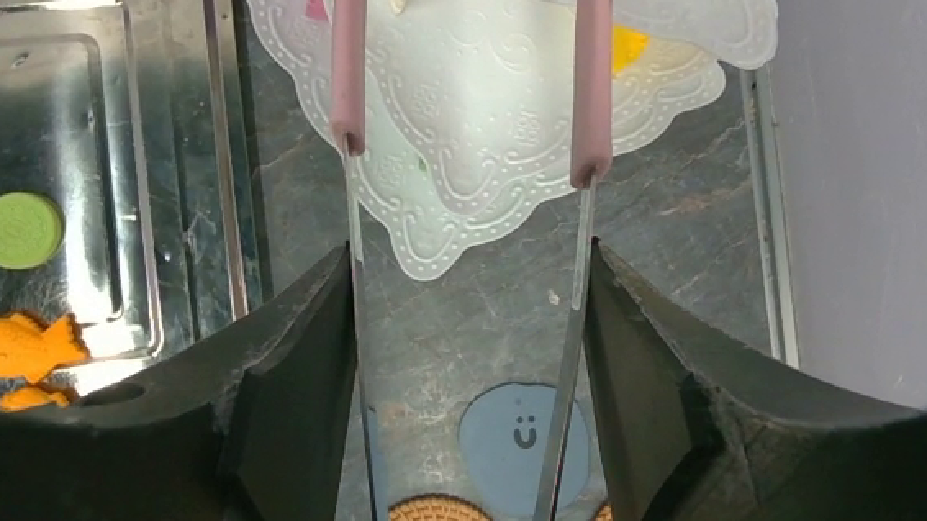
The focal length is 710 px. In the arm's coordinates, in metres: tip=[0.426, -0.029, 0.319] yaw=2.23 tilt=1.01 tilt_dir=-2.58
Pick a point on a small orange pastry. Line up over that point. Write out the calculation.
Small orange pastry: pixel (12, 348)
Spot straight below the gripper: (409, 261)
Error right in the image ≈ -0.225 m
Error up in the image ≈ -0.049 m
Image right, in the arm's axes = (cos(yaw), sin(yaw)) = (cos(2.23), sin(2.23)) = (-0.612, 0.790)
Image up, in the arm's axes = (-sin(yaw), cos(yaw)) = (-0.790, -0.612)
Move = error right × image right + error up × image up = -0.225 × (-0.612, 0.790) + (-0.049) × (-0.790, -0.612) = (0.176, -0.148) m
Goal = tip + move = (0.426, -0.029) + (0.176, -0.148) = (0.602, -0.177) m
Distance to move = √(0.176² + (-0.148)²) = 0.230 m
Lined up before the move (within 0.02 m)? 0.230 ≥ 0.02, so no
